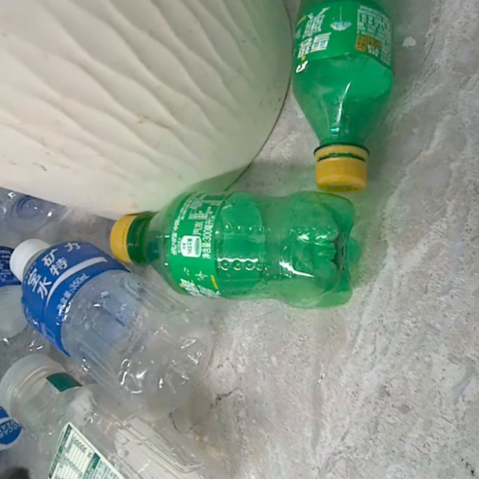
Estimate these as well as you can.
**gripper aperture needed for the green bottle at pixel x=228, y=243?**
5.6 cm

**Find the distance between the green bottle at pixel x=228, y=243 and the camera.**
27.4 cm

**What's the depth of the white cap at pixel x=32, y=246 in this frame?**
35.9 cm

